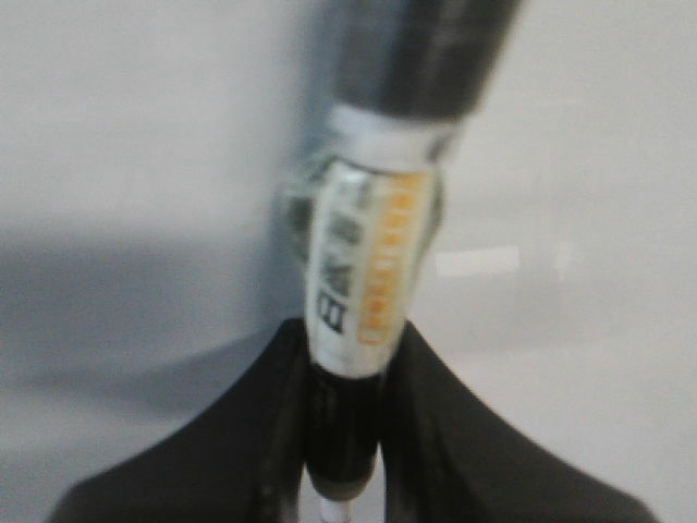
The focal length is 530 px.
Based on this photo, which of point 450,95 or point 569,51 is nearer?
point 450,95

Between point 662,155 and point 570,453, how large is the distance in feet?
0.324

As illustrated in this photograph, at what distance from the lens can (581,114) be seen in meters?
0.112

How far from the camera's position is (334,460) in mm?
109

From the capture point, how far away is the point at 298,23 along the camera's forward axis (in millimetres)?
91

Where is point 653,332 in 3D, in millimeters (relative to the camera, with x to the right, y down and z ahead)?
(83, 26, 147)

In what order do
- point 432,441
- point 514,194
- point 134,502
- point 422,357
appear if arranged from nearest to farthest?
point 134,502
point 432,441
point 422,357
point 514,194

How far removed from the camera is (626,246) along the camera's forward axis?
13.1 cm

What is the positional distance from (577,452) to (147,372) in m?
0.131

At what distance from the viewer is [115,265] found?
0.111 meters

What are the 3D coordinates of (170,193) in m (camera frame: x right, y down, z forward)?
(-0.035, -0.009, 0.104)

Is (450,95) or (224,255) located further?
(224,255)

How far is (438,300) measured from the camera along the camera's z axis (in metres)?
0.130

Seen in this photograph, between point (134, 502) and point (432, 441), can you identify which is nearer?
point (134, 502)

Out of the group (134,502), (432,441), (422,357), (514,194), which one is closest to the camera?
(134,502)

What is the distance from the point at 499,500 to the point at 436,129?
0.050 metres

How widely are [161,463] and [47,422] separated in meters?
0.085

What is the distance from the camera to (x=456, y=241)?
0.122m

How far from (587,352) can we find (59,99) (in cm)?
13.9

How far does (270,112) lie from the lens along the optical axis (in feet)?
0.323

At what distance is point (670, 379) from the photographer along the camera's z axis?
159mm

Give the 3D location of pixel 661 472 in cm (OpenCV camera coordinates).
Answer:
(10.5, 7.9, 18.1)
